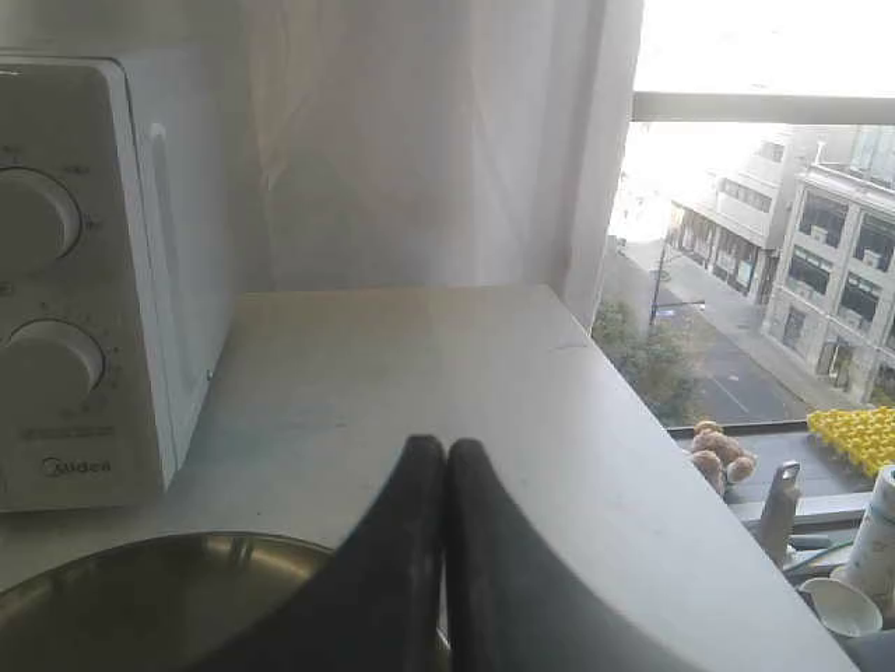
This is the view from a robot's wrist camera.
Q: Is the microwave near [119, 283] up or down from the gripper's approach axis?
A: down
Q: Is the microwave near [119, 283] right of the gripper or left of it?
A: left
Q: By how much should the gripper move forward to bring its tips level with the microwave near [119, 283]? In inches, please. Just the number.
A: 9.0
